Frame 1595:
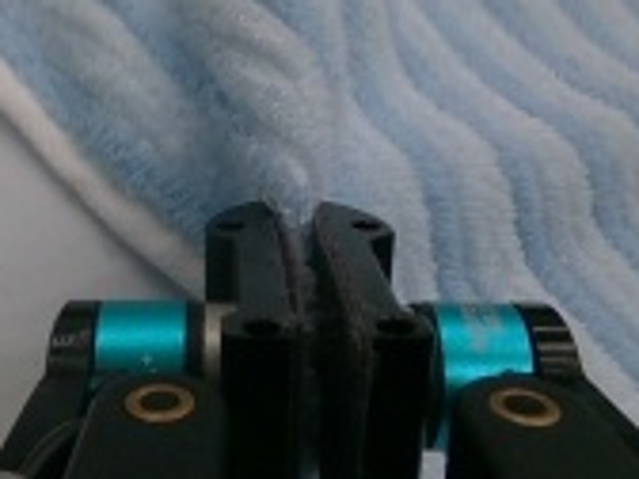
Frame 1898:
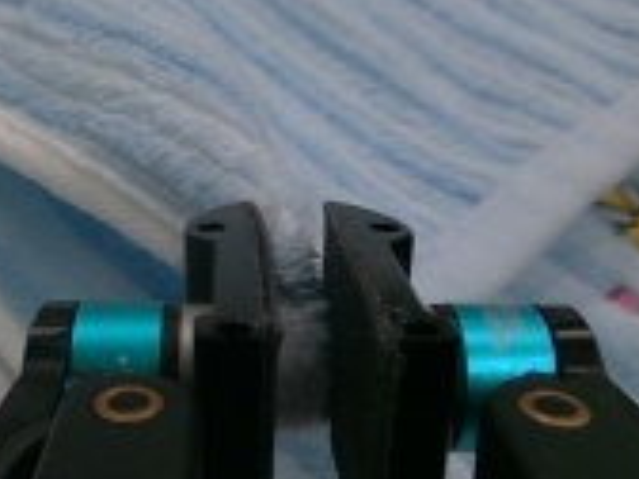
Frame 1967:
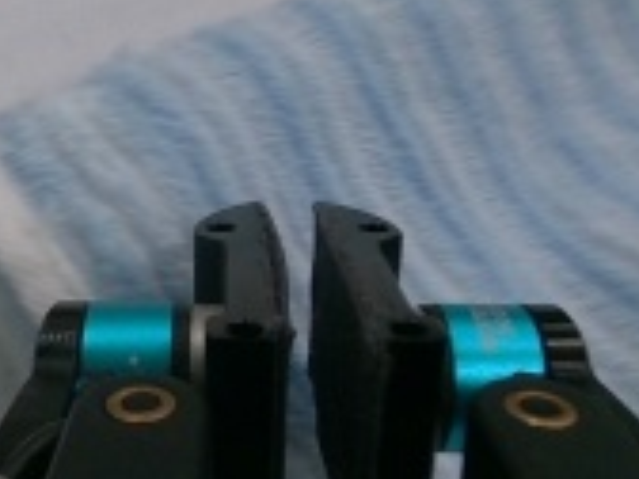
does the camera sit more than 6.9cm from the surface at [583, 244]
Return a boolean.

true

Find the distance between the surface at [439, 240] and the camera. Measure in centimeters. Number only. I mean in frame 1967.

13.8

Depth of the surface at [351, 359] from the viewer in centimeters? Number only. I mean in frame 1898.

9.0

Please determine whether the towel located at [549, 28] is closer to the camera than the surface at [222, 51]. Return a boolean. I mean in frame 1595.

false

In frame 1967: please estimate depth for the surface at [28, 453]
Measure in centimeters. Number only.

6.9

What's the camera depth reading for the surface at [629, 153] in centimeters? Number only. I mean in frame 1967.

17.4

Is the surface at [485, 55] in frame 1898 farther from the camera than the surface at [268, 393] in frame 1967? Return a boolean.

true

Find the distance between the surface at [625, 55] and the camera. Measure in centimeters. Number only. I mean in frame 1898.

23.3

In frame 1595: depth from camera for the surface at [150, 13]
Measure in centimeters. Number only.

12.5

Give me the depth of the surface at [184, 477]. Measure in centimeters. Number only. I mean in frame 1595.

6.1

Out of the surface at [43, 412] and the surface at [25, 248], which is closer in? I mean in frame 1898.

surface at [43, 412]

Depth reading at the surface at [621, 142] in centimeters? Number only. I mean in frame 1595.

16.6

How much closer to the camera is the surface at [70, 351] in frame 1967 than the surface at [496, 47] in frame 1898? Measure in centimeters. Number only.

14.2

